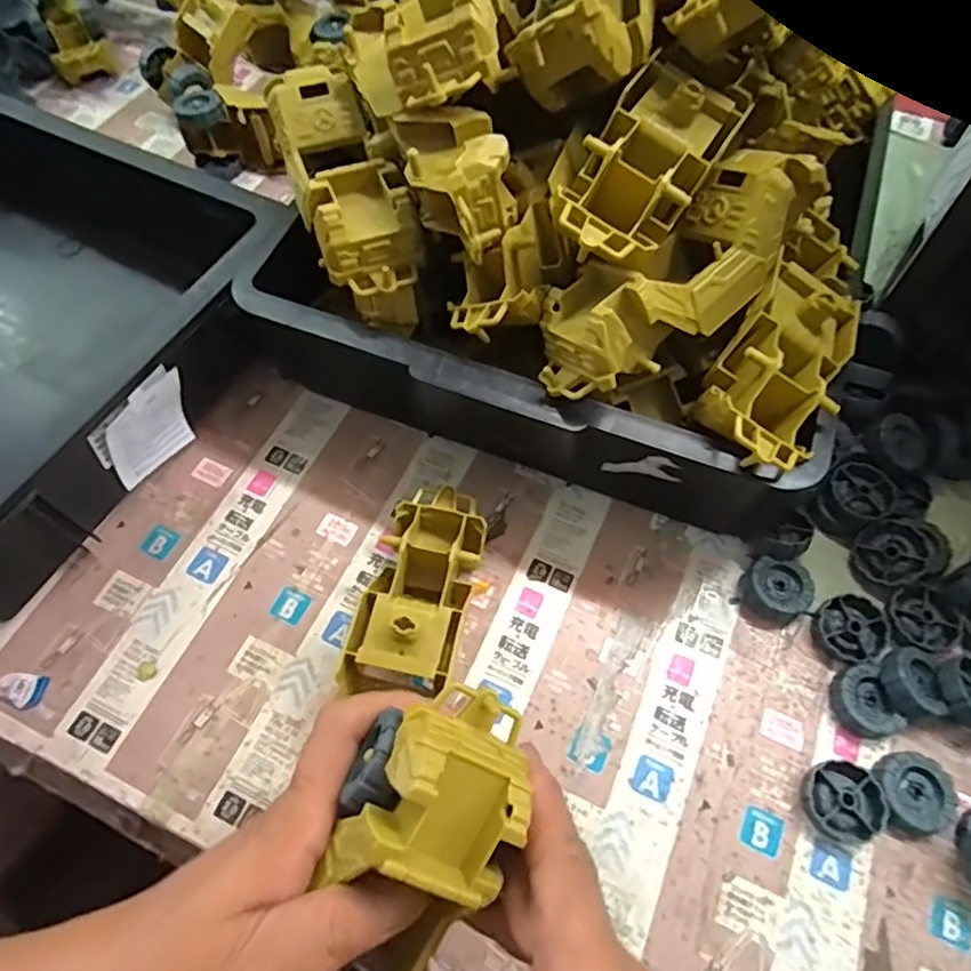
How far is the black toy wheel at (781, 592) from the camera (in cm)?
40.3
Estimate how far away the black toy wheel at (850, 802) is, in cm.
35.0
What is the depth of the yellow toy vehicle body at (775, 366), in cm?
34.3
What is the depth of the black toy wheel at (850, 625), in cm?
39.3
